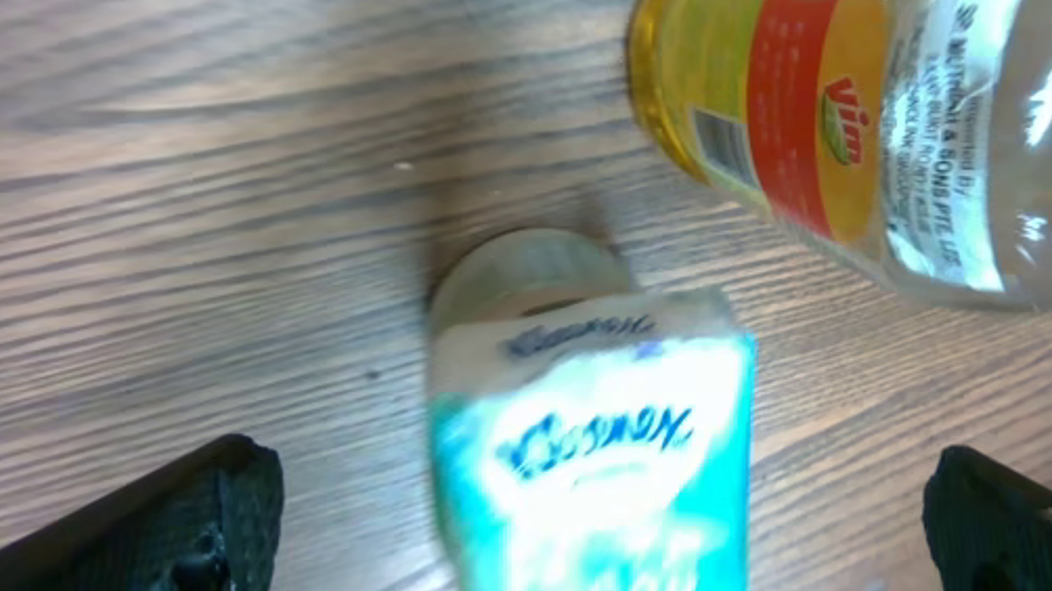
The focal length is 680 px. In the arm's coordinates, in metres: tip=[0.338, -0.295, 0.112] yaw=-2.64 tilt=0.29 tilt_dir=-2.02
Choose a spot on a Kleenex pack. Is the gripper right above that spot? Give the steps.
Kleenex pack: at (592, 392)
Spot straight below the gripper: (581, 450)
Error right in the image ~ 0.002 m
Error up in the image ~ 0.008 m
Image right, in the arm's axes = (cos(yaw), sin(yaw)) = (cos(-2.64), sin(-2.64)) = (-0.877, -0.481)
Image up, in the arm's axes = (-sin(yaw), cos(yaw)) = (0.481, -0.877)
Move = error right * image right + error up * image up = 0.002 * (-0.877, -0.481) + 0.008 * (0.481, -0.877) = (0.002, -0.008) m
Goal = tip + move = (0.338, -0.295) + (0.002, -0.008) = (0.340, -0.303) m
Length of the move = sqrt(0.002**2 + (-0.008)**2) = 0.008 m
Lined up (within 0.02 m)? 0.008 < 0.02, so yes
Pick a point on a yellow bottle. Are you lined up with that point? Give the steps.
Yellow bottle: at (872, 72)
Spot straight below the gripper: (581, 450)
Error right in the image ~ 0.039 m
Error up in the image ~ 0.055 m
Image right, in the arm's axes = (cos(yaw), sin(yaw)) = (cos(-2.64), sin(-2.64)) = (-0.877, -0.481)
Image up, in the arm's axes = (-sin(yaw), cos(yaw)) = (0.481, -0.877)
Move = error right * image right + error up * image up = 0.039 * (-0.877, -0.481) + 0.055 * (0.481, -0.877) = (-0.008, -0.067) m
Goal = tip + move = (0.338, -0.295) + (-0.008, -0.067) = (0.330, -0.362) m
Length of the move = sqrt((-0.008)**2 + (-0.067)**2) = 0.067 m
Lined up (within 0.02 m)? 0.067 >= 0.02, so no
